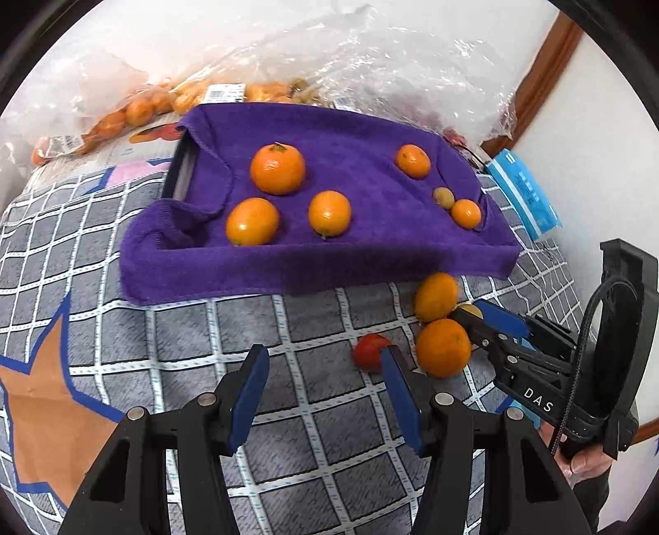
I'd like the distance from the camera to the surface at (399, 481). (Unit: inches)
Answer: 4.5 in
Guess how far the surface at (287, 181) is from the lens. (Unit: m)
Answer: 0.178 m
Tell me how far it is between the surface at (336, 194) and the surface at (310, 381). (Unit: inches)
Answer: 4.9 in
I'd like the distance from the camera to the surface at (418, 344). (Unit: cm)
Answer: 15.6 cm
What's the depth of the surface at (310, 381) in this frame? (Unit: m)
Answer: 0.140 m
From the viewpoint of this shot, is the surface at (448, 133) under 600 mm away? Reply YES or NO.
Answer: YES
